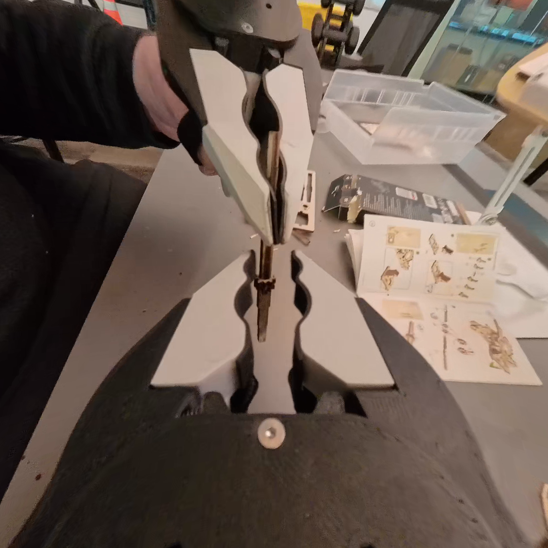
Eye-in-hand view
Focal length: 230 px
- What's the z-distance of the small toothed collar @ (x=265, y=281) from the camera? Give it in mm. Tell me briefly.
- About 139 mm.
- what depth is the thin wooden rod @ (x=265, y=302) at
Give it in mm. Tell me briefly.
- 147 mm from the camera.
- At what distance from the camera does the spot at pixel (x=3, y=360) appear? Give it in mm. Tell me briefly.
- Approximately 159 mm.
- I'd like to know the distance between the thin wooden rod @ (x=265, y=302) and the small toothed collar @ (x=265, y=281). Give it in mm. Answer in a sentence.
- They're about 15 mm apart.
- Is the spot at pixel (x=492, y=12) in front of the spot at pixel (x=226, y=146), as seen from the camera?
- no
